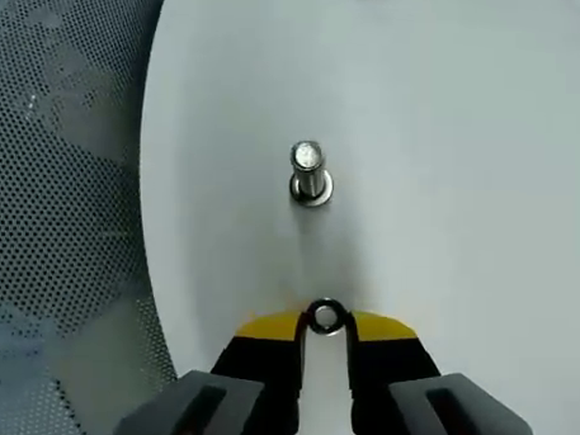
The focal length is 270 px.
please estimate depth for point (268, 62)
14 centimetres from the camera.
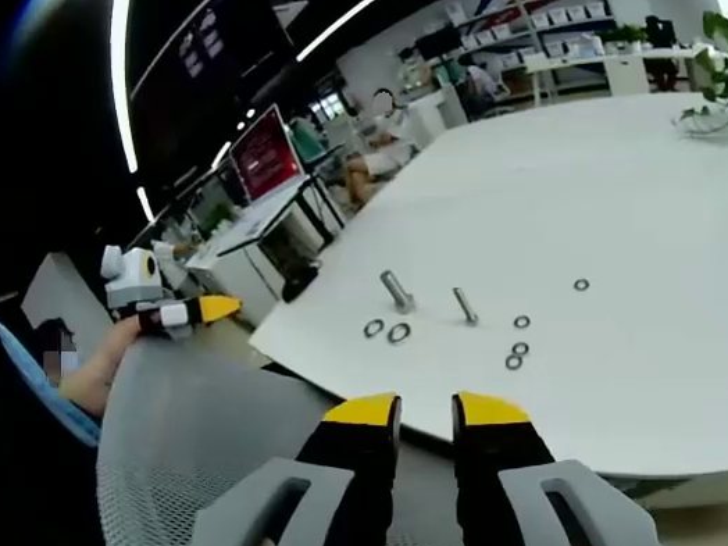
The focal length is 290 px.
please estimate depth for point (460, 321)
36 centimetres from the camera.
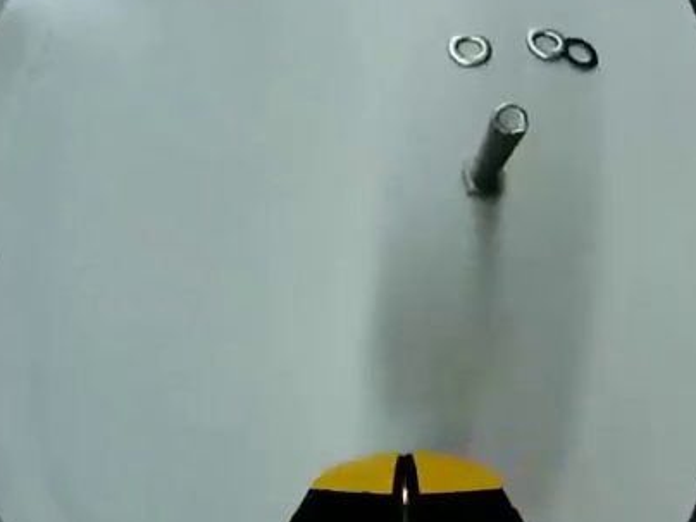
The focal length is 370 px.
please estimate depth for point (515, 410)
14 centimetres from the camera.
